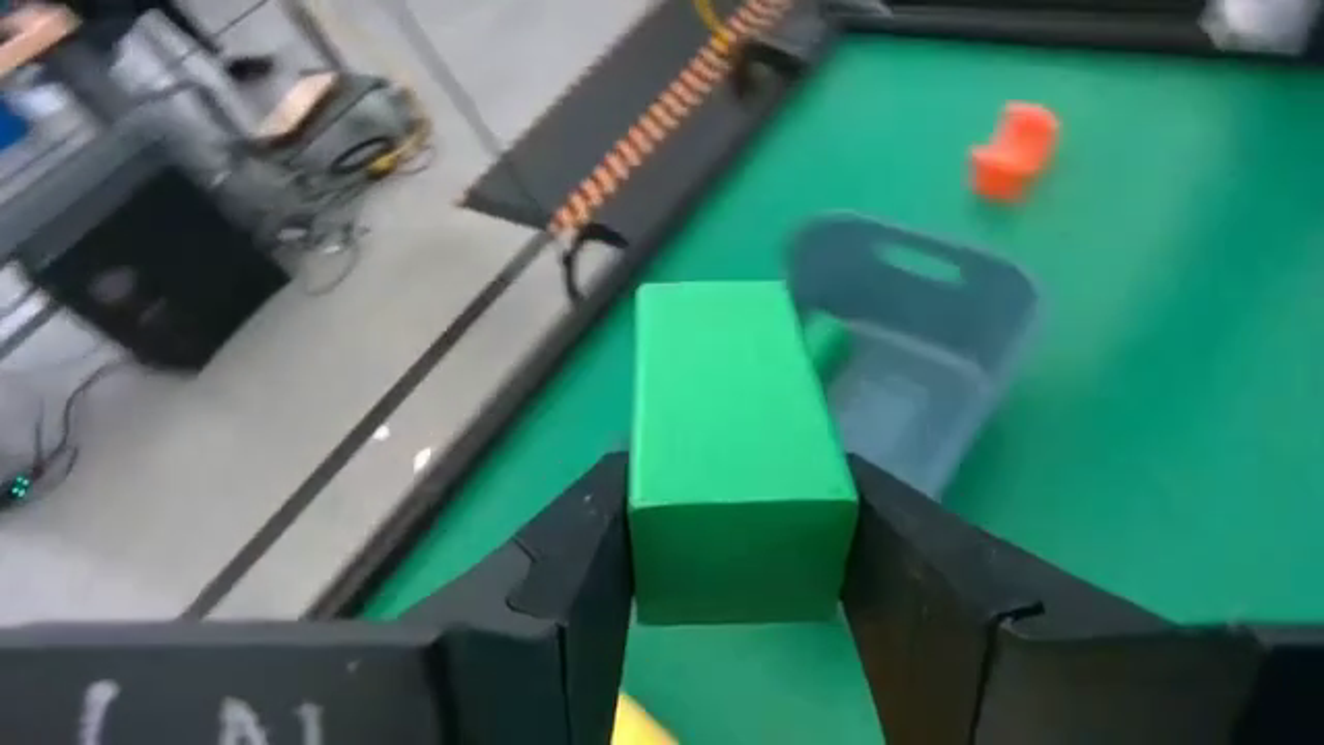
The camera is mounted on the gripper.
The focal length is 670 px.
How much is the width of the green block at (741, 487)? I need it in centimeters. Reply in plain English.
I'd estimate 2.9 cm.
